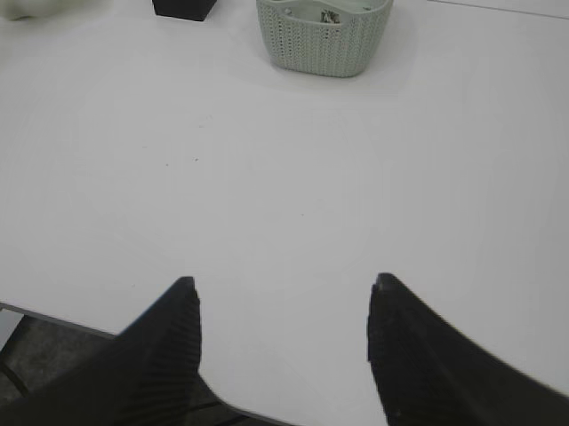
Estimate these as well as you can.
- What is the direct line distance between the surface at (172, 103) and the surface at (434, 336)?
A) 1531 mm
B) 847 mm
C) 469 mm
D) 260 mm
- C
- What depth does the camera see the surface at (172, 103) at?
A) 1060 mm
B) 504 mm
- B
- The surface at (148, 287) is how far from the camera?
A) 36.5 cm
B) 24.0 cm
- A
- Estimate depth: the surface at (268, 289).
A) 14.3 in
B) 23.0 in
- A
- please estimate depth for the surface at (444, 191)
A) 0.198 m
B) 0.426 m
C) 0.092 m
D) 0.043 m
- B
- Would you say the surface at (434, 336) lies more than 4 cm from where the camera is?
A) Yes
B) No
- A
